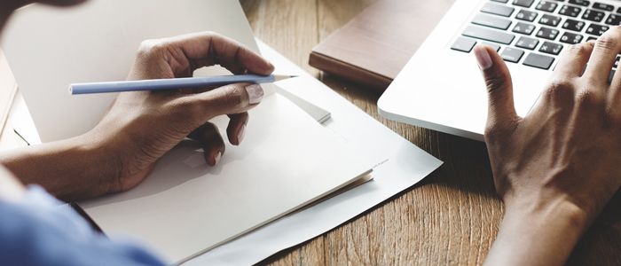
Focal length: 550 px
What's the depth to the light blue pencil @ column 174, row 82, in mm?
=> 355
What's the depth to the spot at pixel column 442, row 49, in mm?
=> 454
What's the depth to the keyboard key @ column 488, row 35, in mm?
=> 459
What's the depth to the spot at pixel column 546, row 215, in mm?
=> 336
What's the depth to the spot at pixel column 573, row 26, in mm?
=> 458
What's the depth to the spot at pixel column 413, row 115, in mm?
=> 399
